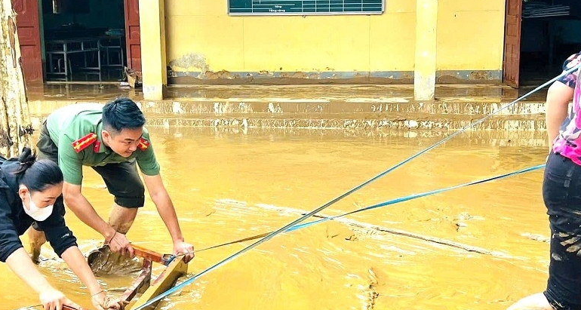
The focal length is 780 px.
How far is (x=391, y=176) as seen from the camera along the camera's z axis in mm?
6944

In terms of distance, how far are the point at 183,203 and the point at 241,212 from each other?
521mm

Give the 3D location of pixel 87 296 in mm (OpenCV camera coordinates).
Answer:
(-1120, 784, 4279)

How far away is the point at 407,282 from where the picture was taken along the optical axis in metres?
4.47

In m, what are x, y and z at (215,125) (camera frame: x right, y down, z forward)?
(-0.94, -0.37, 9.79)

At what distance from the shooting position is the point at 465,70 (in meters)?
11.6

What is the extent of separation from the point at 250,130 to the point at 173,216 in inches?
208

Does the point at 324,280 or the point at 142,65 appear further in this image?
the point at 142,65

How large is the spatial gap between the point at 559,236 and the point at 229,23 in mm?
9505

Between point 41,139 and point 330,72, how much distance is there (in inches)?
304

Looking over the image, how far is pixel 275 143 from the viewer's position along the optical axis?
866 cm

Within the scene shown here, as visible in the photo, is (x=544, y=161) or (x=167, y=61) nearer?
(x=544, y=161)

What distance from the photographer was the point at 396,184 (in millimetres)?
6650

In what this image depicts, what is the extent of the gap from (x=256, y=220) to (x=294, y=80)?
6.56 metres

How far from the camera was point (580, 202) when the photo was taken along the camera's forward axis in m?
2.79

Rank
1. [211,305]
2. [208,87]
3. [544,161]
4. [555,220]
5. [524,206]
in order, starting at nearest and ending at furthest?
1. [555,220]
2. [211,305]
3. [524,206]
4. [544,161]
5. [208,87]

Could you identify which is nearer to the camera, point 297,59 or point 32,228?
point 32,228

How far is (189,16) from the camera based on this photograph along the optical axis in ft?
39.0

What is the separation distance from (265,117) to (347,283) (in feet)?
18.2

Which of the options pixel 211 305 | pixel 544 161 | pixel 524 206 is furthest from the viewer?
pixel 544 161

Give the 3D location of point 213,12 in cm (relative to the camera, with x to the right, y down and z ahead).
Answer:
(-116, -215, 1183)

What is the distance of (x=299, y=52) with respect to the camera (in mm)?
11916

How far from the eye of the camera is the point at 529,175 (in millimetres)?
7027
